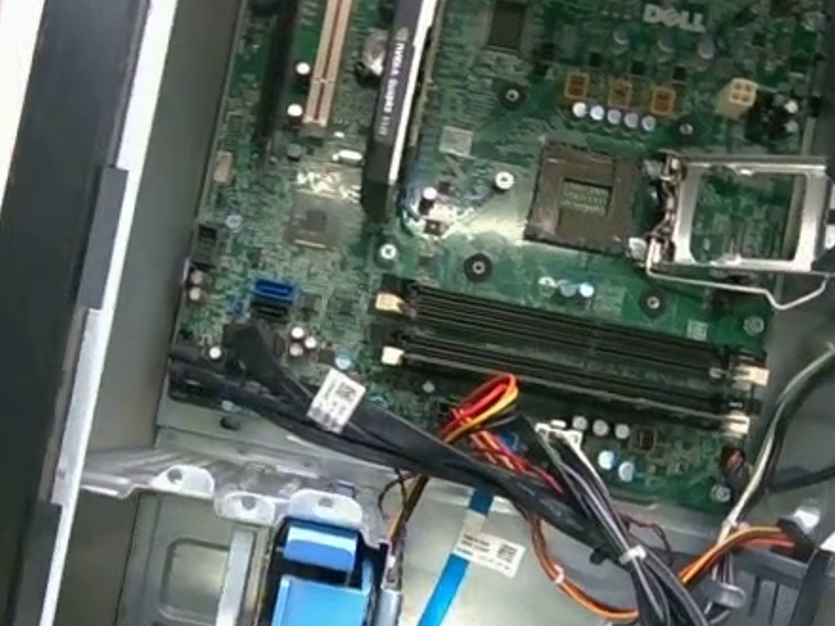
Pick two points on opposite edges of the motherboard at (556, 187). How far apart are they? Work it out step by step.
Physical size: about 24.6 cm
Edges: (223, 116), (823, 244)
Size in the image = sqrt((823 - 223)^2 + (244 - 116)^2) = 614 px
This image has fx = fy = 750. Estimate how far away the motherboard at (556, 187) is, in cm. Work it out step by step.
Distance = focal length * physical size / size in the image = 750 * 24.6 / 614 = 30.0 cm
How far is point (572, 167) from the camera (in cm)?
31.4
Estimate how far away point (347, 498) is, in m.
0.175
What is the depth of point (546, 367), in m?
0.308
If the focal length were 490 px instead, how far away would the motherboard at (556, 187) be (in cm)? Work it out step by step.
Distance = focal length * physical size / size in the image = 490 * 24.6 / 614 = 19.6 cm
